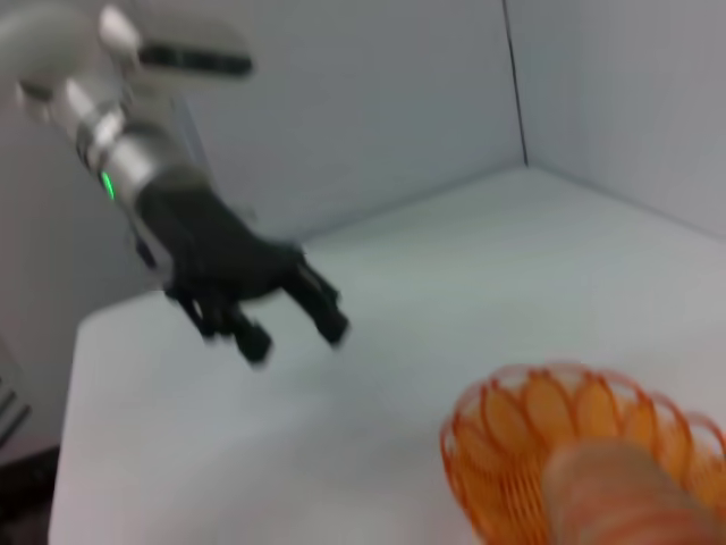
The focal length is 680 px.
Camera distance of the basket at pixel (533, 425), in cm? approx. 39.2 cm
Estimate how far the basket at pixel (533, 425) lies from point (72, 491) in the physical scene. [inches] approx. 13.2 in
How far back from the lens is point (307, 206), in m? approx. 0.838 m
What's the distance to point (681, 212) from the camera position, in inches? approx. 25.1 in
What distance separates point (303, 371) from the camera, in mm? approx. 572 mm
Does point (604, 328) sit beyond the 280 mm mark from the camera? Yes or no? yes
